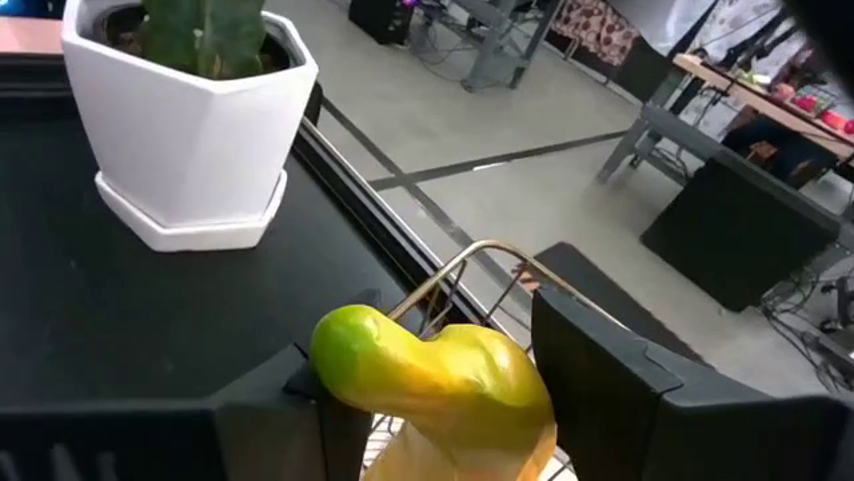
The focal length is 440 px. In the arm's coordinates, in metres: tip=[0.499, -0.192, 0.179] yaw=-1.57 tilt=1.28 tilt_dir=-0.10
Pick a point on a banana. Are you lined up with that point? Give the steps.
Banana: pixel (434, 368)
Going straight down, the gripper lands: below the image
Gap right in the image: about -0.015 m
Gap up in the image: about -0.033 m (as if seen from straight overhead; perspective puts the point's pixel above the landing spot)
Image right, in the arm's axes = (cos(yaw), sin(yaw)) = (cos(-1.57), sin(-1.57)) = (0.001, -1.000)
Image up, in the arm's axes = (-sin(yaw), cos(yaw)) = (1.000, 0.001)
Move = gap right * image right + gap up * image up = -0.015 * (0.001, -1.000) + (-0.033) * (1.000, 0.001) = (-0.033, 0.015) m
Goal = tip + move = (0.499, -0.192) + (-0.033, 0.015) = (0.466, -0.177) m
Distance to move = sqrt((-0.033)^2 + 0.015^2) = 0.036 m
Lined up (within 0.02 m)? 0.036 >= 0.02, so no
